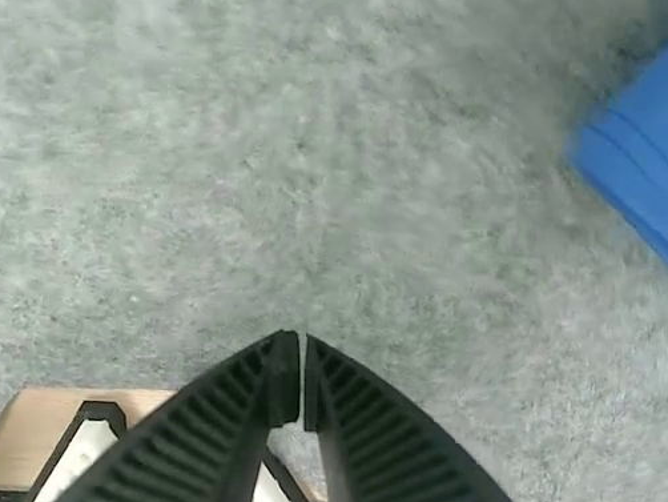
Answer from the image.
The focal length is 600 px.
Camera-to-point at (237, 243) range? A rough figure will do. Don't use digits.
two hundred nineteen millimetres
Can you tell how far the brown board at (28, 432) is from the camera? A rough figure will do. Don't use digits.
two hundred fifty-four millimetres
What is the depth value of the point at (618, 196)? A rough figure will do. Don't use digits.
one hundred eighty-six millimetres
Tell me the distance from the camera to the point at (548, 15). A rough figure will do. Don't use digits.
one hundred ninety millimetres
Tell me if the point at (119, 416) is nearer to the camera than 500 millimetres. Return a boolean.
true
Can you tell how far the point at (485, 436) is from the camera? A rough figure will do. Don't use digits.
two hundred fifty-one millimetres
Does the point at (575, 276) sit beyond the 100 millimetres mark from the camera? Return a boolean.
true
